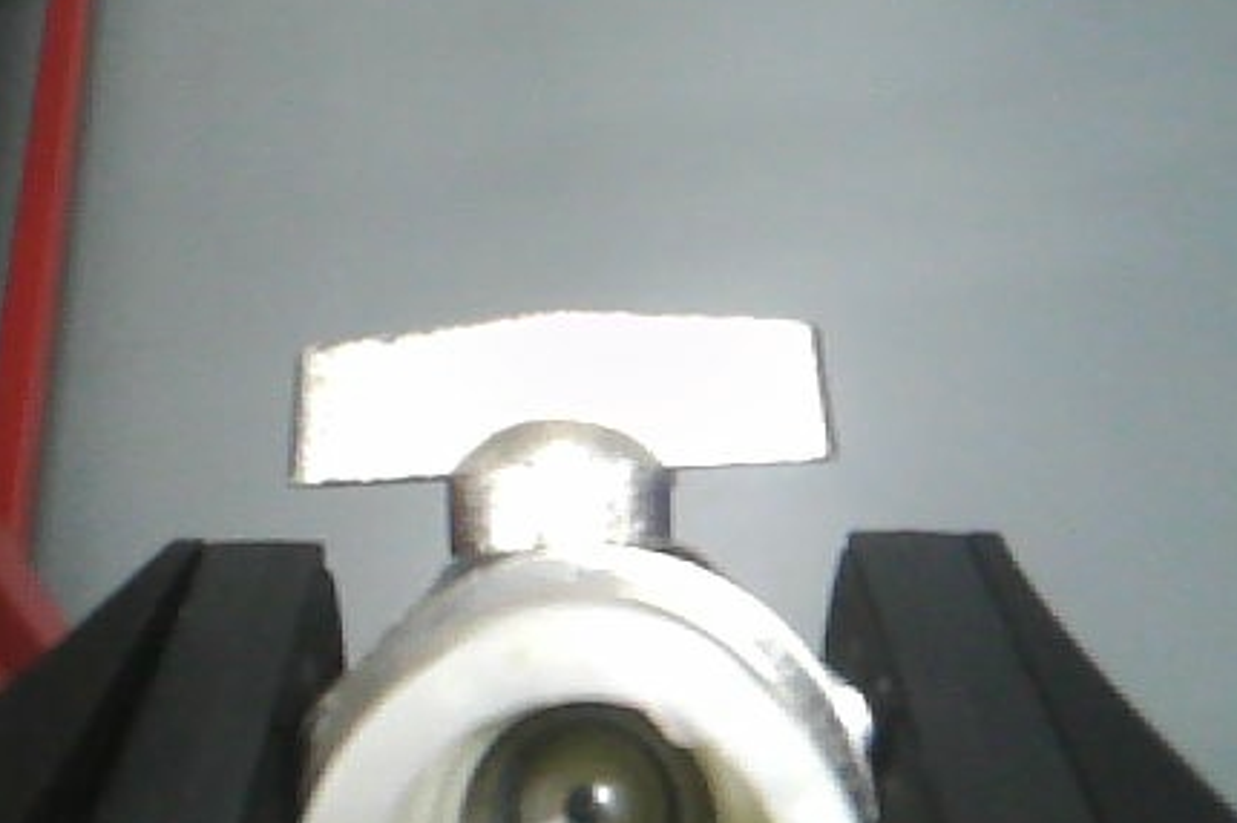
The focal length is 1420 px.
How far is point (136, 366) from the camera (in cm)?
148.7
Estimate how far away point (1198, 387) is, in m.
1.392
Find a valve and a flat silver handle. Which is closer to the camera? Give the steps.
Valve: pixel (596, 743), depth ~ 12.5 cm
Flat silver handle: pixel (565, 401), depth ~ 24.3 cm
Depths: 12.5 < 24.3
Closer to the camera: valve
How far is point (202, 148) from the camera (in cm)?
170.1
